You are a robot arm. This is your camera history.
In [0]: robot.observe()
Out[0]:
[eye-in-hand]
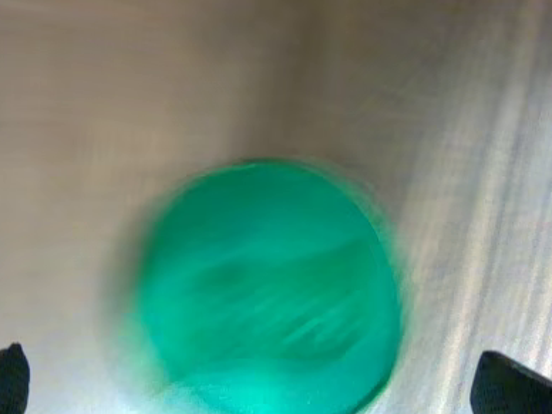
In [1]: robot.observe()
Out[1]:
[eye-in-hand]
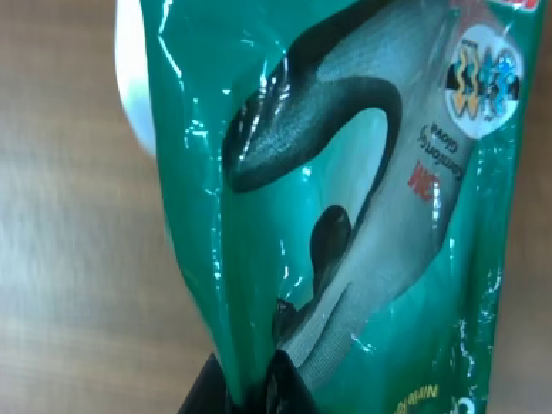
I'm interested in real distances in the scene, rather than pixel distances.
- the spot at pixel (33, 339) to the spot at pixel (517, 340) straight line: 0.198 m
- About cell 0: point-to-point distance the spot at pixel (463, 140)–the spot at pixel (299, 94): 0.064 m
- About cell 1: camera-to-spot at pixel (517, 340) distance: 0.191 m
